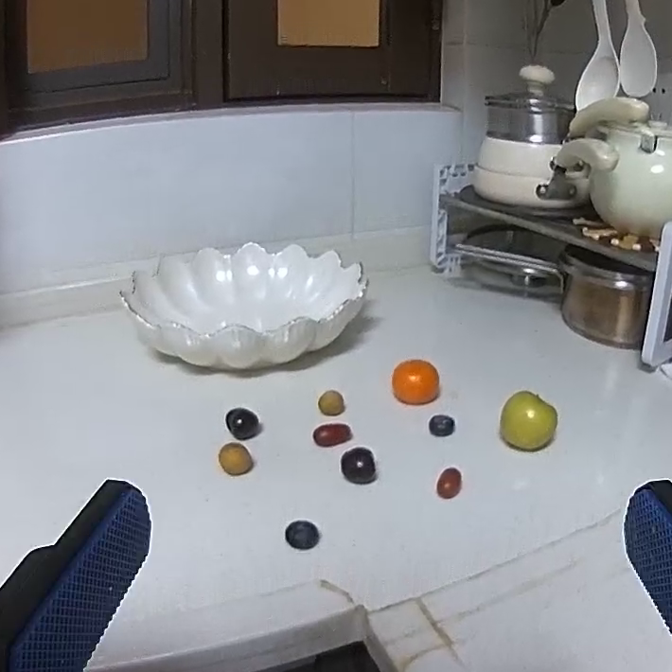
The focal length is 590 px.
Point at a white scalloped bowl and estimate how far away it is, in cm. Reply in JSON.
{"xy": [245, 304], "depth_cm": 73.6}
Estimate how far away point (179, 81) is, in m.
0.805
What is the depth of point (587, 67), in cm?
68.4
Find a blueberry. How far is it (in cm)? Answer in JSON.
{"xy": [301, 534], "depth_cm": 36.5}
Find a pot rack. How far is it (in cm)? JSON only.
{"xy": [578, 226], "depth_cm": 67.0}
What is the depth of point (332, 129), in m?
0.800
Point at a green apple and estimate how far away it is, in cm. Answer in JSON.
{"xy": [529, 419], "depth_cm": 45.3}
